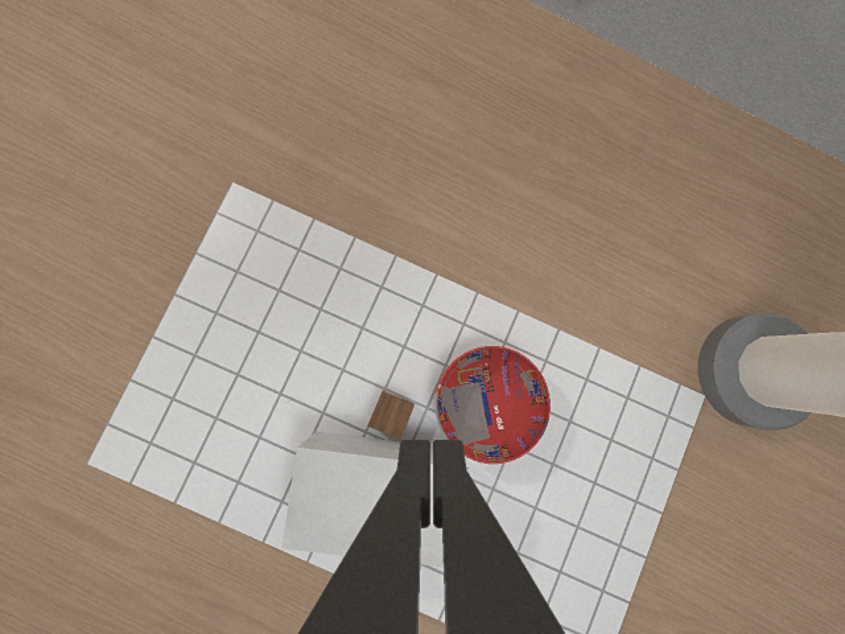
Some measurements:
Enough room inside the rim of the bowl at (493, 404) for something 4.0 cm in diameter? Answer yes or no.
Yes
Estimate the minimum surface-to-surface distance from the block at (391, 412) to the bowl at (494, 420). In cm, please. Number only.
1.5
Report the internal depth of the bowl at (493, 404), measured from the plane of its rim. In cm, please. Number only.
2.7
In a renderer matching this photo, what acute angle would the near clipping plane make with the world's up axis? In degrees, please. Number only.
83
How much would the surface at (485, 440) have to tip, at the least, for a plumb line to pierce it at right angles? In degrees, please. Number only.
41
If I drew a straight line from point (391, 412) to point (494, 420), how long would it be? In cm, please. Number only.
8.2
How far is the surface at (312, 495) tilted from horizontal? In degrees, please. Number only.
0
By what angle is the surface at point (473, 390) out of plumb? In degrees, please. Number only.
90
